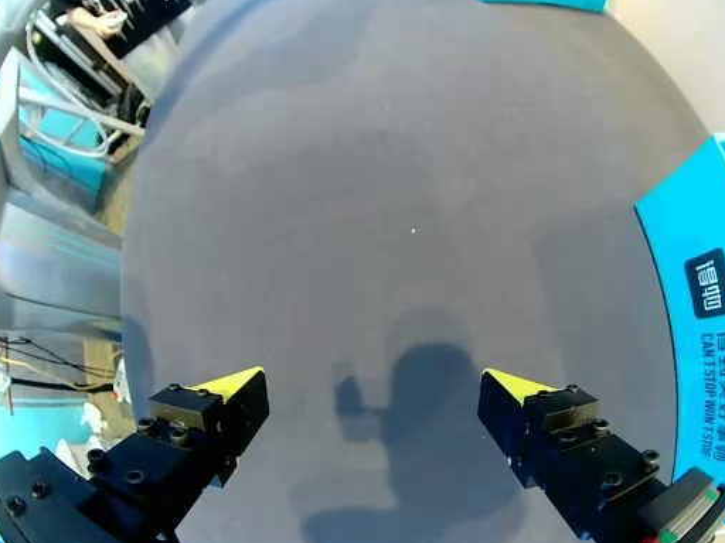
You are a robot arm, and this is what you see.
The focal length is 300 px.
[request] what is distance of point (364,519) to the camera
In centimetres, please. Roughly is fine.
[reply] 21
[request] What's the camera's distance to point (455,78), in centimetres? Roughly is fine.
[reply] 28
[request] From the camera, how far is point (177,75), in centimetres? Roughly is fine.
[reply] 42
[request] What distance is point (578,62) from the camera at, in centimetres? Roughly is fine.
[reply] 26
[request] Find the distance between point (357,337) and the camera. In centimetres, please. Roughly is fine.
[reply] 24
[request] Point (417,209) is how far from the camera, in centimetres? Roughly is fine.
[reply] 26
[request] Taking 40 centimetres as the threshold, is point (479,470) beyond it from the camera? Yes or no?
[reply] No
